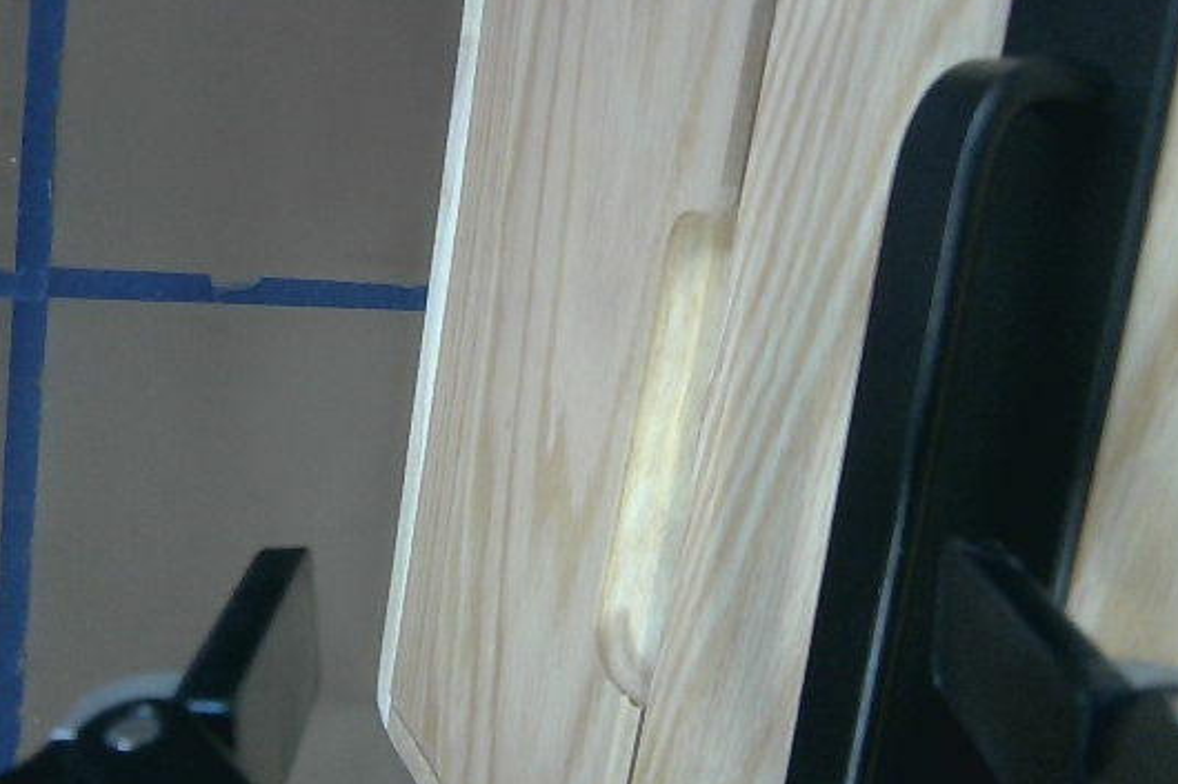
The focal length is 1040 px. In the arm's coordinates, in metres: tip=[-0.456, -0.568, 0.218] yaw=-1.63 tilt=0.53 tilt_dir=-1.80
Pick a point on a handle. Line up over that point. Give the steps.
Handle: at (1023, 183)
Going straight down, the gripper lands at: (249, 268)
Error right in the picture ≈ 0.053 m
Error up in the picture ≈ 0.058 m
Picture right, in the arm's axes = (cos(yaw), sin(yaw)) = (cos(-1.63), sin(-1.63)) = (-0.059, -0.998)
Picture up, in the arm's axes = (-sin(yaw), cos(yaw)) = (0.998, -0.059)
Move = error right × picture right + error up × picture up = 0.053 × (-0.059, -0.998) + 0.058 × (0.998, -0.059) = (0.055, -0.056) m
Goal = tip + move = (-0.456, -0.568) + (0.055, -0.056) = (-0.401, -0.624) m
Distance to move = √(0.055² + (-0.056)²) = 0.078 m
Already lined up (within 0.02 m)? 0.078 ≥ 0.02, so no
